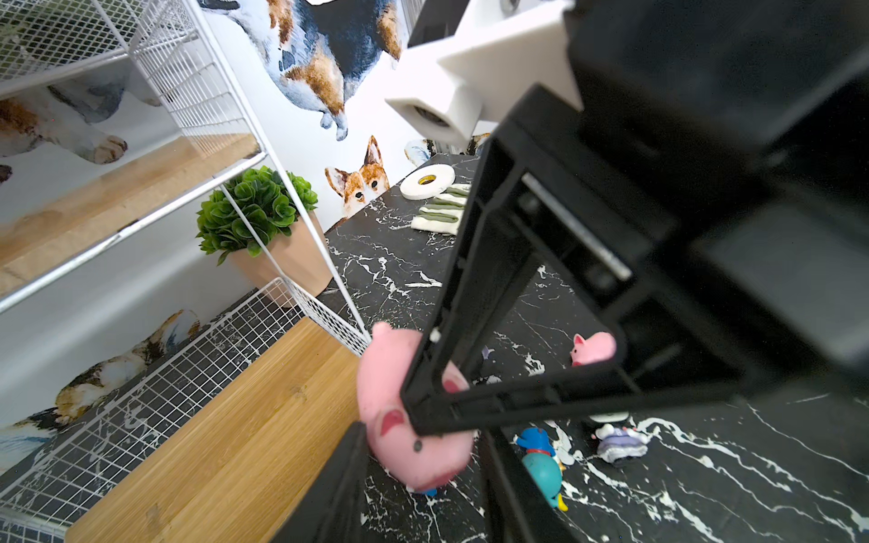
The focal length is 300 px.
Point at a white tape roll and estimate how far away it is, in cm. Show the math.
Position in the image: (432, 178)
Opposite edges: (401, 191), (454, 173)
Span in pixels = sqrt((454 - 401)^2 + (191 - 173)^2) = 56 px
True span: about 11.8 cm
Distance from the camera = focal length * true span / span in pixels = 300 * 11.8 / 56 = 63.2 cm
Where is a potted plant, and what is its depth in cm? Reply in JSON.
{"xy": [258, 191], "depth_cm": 36.4}
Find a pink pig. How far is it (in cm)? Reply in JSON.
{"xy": [423, 460], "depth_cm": 8.6}
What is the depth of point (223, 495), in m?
0.277
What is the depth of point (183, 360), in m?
0.452
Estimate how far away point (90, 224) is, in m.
0.133
